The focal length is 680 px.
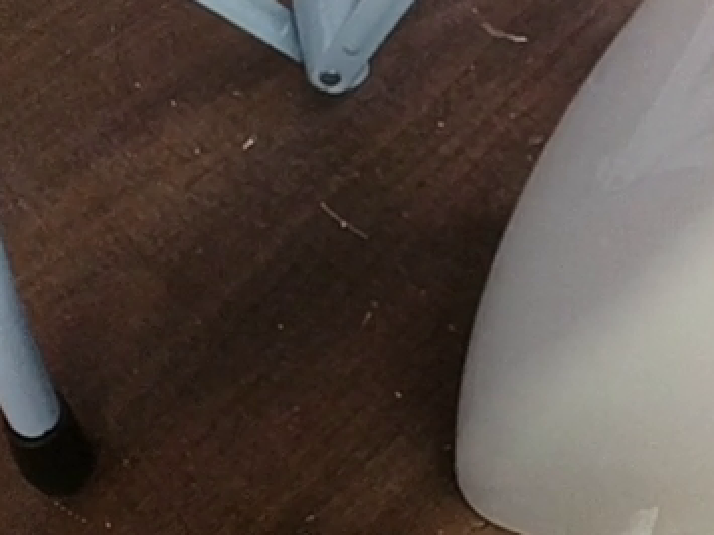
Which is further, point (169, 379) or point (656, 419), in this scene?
point (169, 379)

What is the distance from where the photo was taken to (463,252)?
0.184 metres

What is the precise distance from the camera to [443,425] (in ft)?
0.528

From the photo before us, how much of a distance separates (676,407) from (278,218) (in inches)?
5.25

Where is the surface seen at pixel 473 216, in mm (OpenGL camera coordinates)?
(33, 15, -189)

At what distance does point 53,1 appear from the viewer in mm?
269

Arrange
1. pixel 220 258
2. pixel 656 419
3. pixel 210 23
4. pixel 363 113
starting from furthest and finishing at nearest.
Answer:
1. pixel 210 23
2. pixel 363 113
3. pixel 220 258
4. pixel 656 419

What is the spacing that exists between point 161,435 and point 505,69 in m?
0.156

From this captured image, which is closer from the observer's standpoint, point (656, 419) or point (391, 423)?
point (656, 419)

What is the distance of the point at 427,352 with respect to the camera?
171mm

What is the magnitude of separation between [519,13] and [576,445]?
0.179m

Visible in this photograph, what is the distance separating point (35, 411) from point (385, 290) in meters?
0.094

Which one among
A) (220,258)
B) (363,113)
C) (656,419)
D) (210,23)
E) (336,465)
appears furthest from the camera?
(210,23)

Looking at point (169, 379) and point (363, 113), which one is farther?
point (363, 113)

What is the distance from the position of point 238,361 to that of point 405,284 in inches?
1.92

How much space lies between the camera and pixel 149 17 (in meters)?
0.252

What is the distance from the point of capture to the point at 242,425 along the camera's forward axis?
16.7cm

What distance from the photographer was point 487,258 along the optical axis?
0.182 meters

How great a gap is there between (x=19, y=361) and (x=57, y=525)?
56 mm

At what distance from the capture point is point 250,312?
7.17 inches

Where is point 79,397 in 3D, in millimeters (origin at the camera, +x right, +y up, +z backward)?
(-77, -35, -175)

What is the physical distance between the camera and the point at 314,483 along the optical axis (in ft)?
0.516

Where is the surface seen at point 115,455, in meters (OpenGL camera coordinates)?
(-0.064, -0.049, -0.166)
